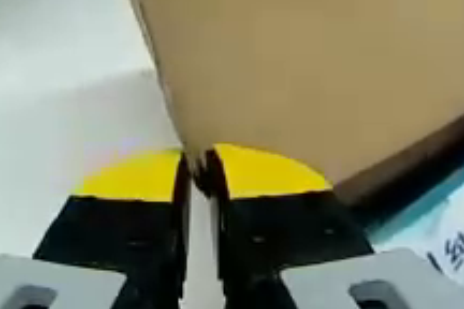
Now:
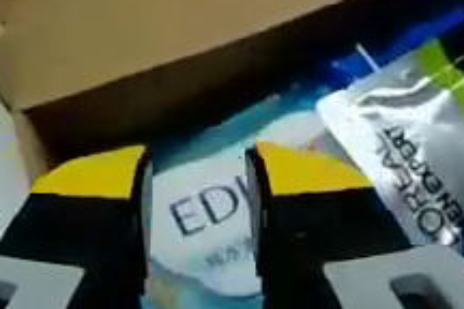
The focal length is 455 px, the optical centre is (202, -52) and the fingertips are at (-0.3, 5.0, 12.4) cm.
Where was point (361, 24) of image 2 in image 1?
out of view
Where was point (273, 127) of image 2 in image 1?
[459, 199]
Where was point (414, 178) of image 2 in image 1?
out of view
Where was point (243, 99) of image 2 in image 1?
[435, 176]
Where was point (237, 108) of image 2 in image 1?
[430, 184]
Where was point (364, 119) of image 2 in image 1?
out of view
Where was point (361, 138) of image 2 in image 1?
out of view
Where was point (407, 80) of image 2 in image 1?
out of view
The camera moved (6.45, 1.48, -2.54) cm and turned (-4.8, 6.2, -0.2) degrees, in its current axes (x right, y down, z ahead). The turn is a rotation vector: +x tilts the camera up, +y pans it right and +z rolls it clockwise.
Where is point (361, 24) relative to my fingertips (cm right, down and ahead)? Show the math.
Same point in image 1: out of view, so can't triangulate
Depth ~ 22.6 cm
Right of the camera ~ 8.3 cm
Down from the camera ~ 4.0 cm
From the fingertips = (right, down, depth) - fingertips = (8.3, 4.0, 22.6) - (-0.3, 5.0, 12.4) = (8.6, -1.0, 10.2) cm
Is that point where the fingertips would close? no
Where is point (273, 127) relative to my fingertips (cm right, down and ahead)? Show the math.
Same point in image 1: (459, 199)
Lens distortion: too large to triangulate
Depth ~ 20.8 cm
Right of the camera ~ 3.5 cm
Down from the camera ~ 8.7 cm
From the fingertips = (right, down, depth) - fingertips = (3.5, 8.7, 20.8) - (-0.3, 5.0, 12.4) = (3.8, 3.7, 8.4) cm
Is that point where the fingertips would close? no
